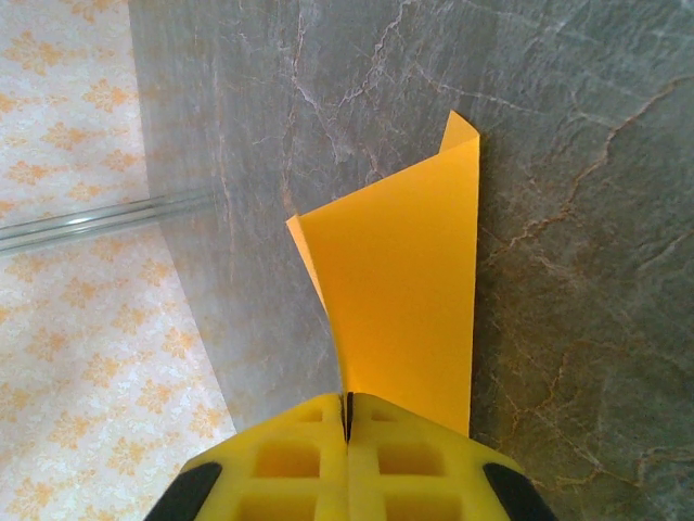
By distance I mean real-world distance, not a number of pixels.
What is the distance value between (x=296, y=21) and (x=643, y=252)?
144 mm

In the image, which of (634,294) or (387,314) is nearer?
(634,294)

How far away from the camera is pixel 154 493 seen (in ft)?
2.103

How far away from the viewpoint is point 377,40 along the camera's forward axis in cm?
12.6

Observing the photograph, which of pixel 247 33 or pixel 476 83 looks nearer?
pixel 476 83

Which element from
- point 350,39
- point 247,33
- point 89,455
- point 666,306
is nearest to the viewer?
point 666,306

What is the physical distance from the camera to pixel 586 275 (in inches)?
3.58

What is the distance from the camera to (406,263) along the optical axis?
11.5 centimetres

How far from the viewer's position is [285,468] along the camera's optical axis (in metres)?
0.073

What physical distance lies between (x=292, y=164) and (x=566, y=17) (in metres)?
0.141

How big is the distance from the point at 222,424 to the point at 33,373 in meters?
0.300

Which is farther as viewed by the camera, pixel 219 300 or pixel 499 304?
pixel 219 300

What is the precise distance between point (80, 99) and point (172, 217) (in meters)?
0.185

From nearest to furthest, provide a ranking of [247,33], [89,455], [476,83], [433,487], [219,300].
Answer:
[433,487] → [476,83] → [247,33] → [219,300] → [89,455]

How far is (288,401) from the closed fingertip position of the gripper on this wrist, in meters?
0.254

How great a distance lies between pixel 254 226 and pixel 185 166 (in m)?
0.183

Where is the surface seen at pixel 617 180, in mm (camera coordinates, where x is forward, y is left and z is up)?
(80, -51, 14)

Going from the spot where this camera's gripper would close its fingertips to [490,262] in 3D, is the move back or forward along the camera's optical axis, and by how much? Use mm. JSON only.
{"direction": "forward", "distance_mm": 20}

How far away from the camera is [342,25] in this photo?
0.456 feet

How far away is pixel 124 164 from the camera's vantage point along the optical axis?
2.244 ft

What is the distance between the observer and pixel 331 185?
17.5 centimetres

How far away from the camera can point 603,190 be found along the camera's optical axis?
0.083 meters

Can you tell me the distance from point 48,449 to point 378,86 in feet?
2.453

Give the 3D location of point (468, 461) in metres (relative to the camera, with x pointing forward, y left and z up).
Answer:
(0.064, -0.018, -0.031)

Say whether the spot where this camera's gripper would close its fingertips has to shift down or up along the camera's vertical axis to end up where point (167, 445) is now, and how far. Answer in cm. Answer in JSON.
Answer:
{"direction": "down", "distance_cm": 26.6}

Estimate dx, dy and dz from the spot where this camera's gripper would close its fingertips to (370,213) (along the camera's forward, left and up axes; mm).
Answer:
(20, -5, 47)

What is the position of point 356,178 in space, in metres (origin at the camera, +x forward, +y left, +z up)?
(0.158, -0.002, 0.029)
